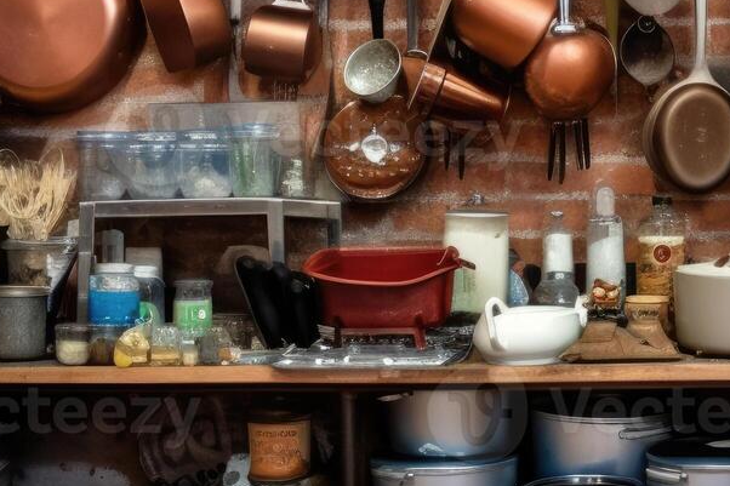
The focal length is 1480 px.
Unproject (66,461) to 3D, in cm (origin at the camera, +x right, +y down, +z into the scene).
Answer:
(-68, 50, 355)

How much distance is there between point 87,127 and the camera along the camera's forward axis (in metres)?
3.51

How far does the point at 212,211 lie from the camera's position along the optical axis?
10.5 ft

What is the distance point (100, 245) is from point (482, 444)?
94 cm

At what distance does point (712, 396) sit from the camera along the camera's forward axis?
10.7 ft

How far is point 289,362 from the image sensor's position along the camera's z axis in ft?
9.55

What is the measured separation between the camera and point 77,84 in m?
3.41

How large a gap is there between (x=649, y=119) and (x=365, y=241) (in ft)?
2.33

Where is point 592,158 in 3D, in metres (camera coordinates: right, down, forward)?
(0.52, -0.19, 3.35)

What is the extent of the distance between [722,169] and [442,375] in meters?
0.83

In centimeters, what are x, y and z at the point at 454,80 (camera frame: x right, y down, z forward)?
(19, -36, 326)

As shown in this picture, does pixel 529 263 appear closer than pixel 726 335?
No

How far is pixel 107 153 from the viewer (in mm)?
3331

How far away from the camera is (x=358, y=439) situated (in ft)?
9.97

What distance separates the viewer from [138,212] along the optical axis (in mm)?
3203

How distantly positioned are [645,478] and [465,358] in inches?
17.4

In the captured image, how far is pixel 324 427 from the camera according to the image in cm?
347

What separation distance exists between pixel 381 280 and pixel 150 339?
474 mm

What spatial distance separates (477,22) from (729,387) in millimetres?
934
